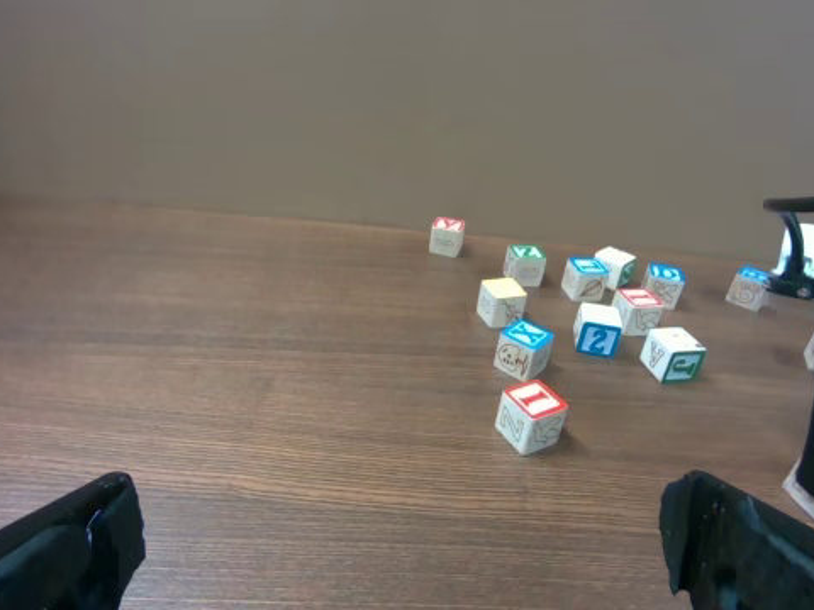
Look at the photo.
sideways move needed to align with the pale cube @ (533, 409)?
Answer:
7.4 centimetres to the right.
How much more must the gripper move forward for its fingers to be level with the pale cube @ (533, 409)?
Answer:
Approx. 19.9 centimetres.
